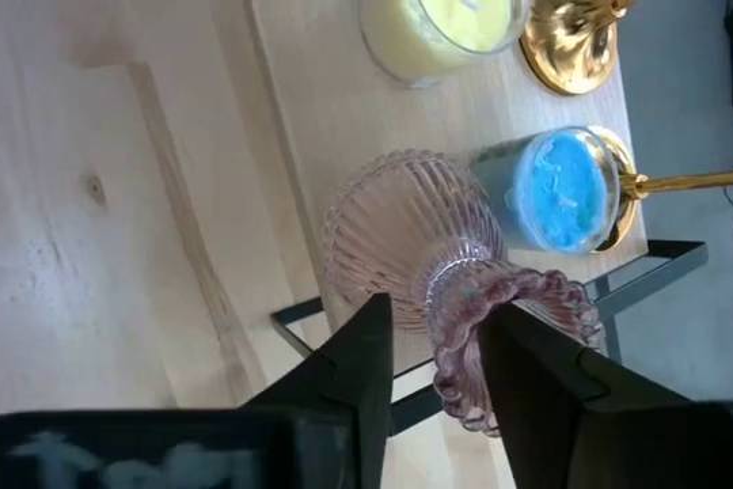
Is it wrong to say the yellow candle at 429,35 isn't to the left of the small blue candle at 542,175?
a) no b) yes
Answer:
b
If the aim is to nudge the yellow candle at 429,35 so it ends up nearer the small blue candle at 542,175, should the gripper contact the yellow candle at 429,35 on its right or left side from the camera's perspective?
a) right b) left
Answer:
b
